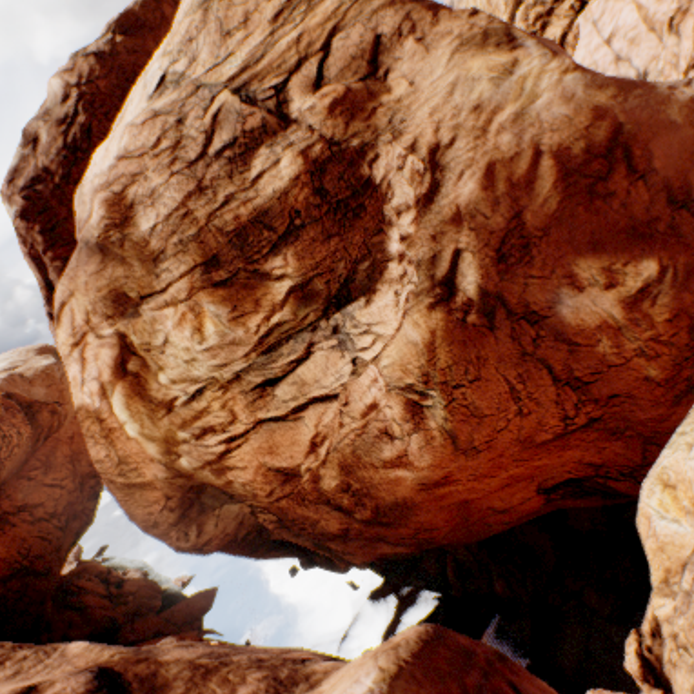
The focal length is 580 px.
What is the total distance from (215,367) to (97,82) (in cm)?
3309

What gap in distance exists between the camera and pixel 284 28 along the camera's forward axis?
80.9 ft

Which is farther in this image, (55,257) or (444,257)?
(55,257)

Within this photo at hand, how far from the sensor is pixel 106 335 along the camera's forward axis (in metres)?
22.6

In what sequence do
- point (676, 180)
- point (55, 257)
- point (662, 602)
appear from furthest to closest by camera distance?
point (55, 257) → point (676, 180) → point (662, 602)

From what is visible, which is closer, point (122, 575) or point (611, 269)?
point (611, 269)

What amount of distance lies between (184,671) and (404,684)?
2.27m

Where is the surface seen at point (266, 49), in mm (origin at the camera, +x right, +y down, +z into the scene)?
(-3310, -11667, 24326)

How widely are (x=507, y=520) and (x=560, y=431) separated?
5095 mm

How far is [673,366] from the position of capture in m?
18.1

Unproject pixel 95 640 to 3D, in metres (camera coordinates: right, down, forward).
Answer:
(-19.59, 22.86, 41.82)

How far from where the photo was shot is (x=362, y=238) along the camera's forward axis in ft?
66.9

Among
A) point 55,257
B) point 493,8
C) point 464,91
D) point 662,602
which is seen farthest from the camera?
point 493,8

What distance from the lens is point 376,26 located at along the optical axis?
23.0 m

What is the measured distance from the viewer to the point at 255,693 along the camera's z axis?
4.57m

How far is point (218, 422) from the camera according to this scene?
820 inches

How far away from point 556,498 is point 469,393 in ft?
19.0

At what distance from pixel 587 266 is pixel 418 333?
17.7ft

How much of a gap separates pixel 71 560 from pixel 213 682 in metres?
64.9

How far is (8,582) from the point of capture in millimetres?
33389

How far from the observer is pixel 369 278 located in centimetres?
2059

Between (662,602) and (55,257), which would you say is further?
(55,257)

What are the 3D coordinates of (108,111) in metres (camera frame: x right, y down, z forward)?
(-17.56, -16.97, 43.31)
